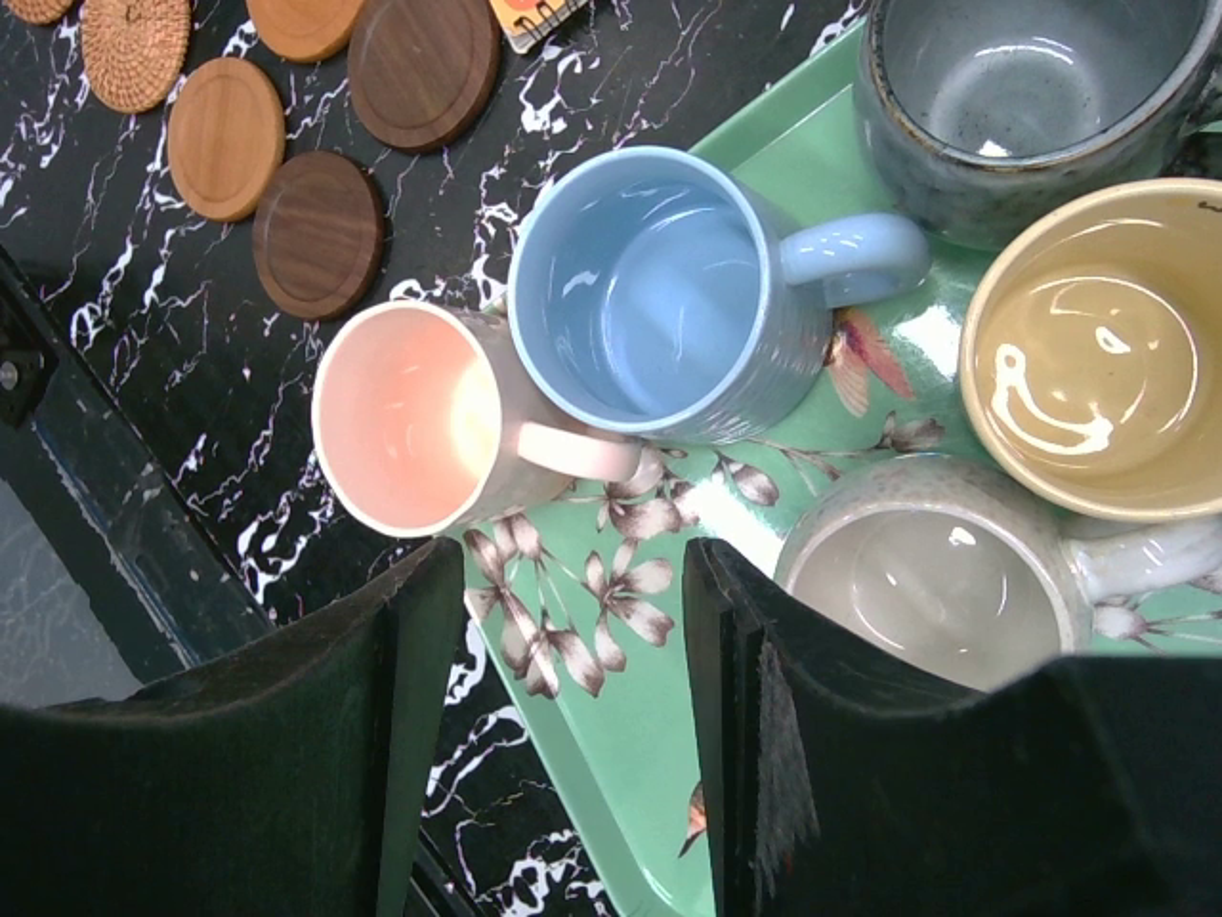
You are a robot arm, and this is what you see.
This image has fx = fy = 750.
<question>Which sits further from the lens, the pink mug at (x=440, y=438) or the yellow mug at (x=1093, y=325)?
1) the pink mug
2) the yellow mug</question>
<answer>1</answer>
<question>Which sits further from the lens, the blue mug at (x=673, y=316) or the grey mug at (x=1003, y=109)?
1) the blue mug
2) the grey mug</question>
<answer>1</answer>
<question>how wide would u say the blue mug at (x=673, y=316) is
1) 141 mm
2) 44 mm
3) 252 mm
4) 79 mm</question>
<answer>4</answer>
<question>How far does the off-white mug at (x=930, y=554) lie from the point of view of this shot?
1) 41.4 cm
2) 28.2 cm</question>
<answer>2</answer>
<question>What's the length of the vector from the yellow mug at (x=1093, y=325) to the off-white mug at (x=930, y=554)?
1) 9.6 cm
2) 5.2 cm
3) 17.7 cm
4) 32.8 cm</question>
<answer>1</answer>
